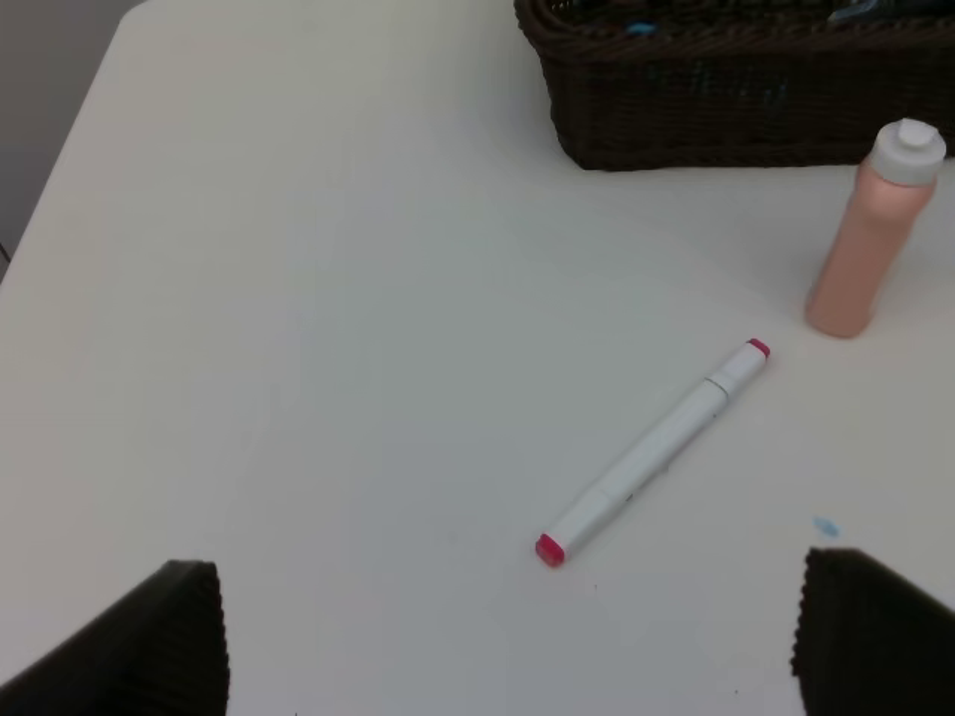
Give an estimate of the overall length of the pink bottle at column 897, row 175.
about 4.5 in
